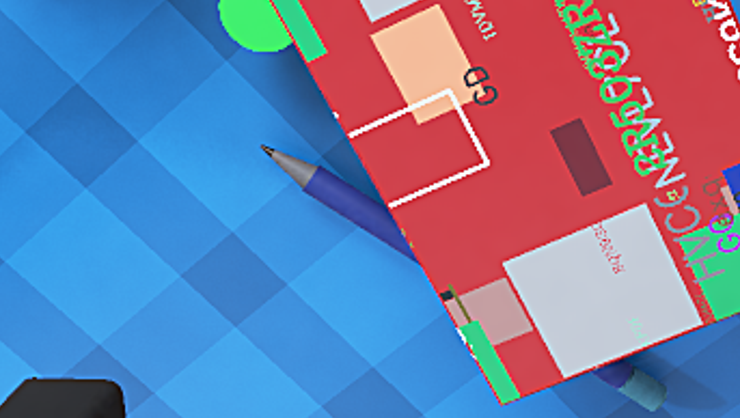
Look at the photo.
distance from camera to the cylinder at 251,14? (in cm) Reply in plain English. Measured from the camera, the cylinder at 251,14 is 25.7 cm away.
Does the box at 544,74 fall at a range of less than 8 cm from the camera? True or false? false
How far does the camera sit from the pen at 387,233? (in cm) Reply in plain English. The range from the camera to the pen at 387,233 is 29.5 cm.
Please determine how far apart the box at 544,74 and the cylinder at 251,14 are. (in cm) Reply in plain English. In the real scene, the box at 544,74 and the cylinder at 251,14 are separated by 8.9 cm, point to point.
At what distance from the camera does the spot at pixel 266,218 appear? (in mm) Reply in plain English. Looking through the camera, the spot at pixel 266,218 is about 310 mm away.
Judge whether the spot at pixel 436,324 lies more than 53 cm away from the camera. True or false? false
